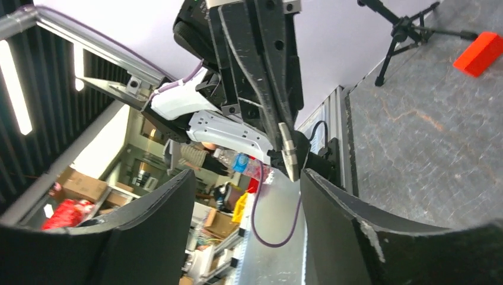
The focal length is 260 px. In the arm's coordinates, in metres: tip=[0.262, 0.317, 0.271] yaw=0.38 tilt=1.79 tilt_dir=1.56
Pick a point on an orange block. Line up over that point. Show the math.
Orange block: pixel (483, 53)
Where the gripper would land: below the picture
Error right in the picture ≈ 0.194 m
Error up in the picture ≈ 0.225 m
Picture right, in the arm's axes = (cos(yaw), sin(yaw)) = (cos(0.38), sin(0.38)) = (0.929, 0.371)
Picture up, in the arm's axes = (-sin(yaw), cos(yaw)) = (-0.371, 0.929)
Move = error right × picture right + error up × picture up = 0.194 × (0.929, 0.371) + 0.225 × (-0.371, 0.929) = (0.097, 0.281) m
Target = tip + move = (0.262, 0.317) + (0.097, 0.281) = (0.359, 0.598) m
Distance to move = √(0.097² + 0.281²) = 0.297 m
Lined up already (within 0.02 m)? 0.297 ≥ 0.02, so no
